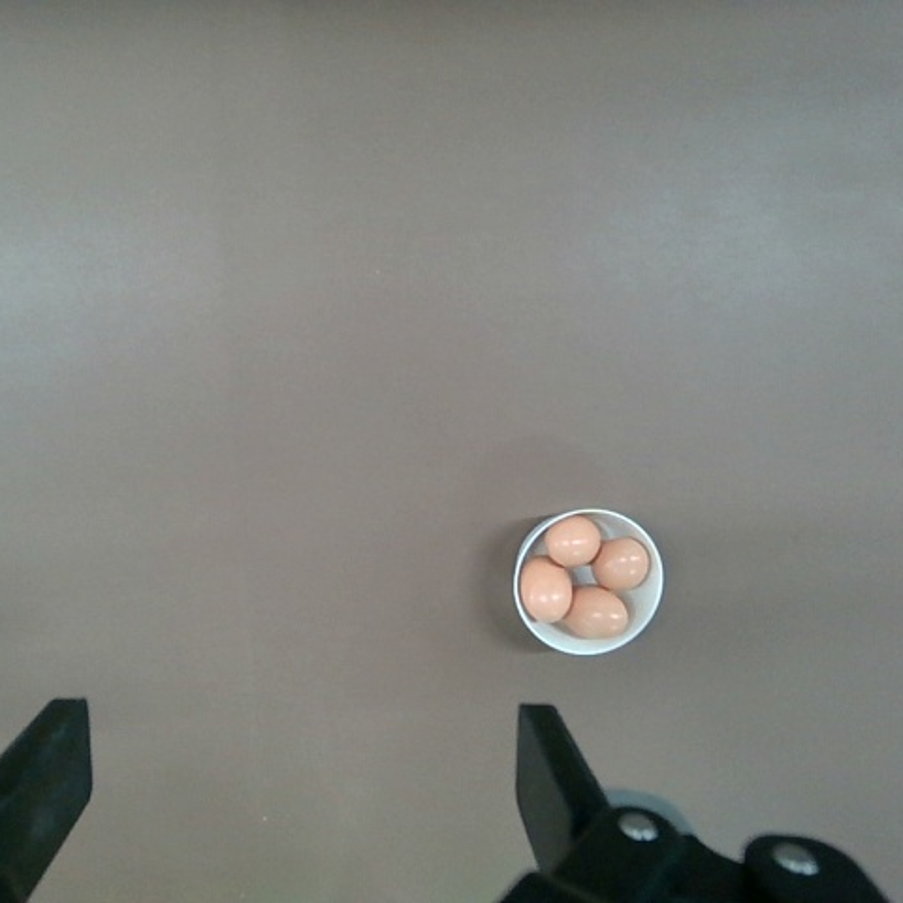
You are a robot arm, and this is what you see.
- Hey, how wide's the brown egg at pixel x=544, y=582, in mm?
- 39 millimeters
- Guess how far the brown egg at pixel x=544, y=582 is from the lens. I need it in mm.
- 574 millimeters
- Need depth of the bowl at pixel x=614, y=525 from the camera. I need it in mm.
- 593 millimeters
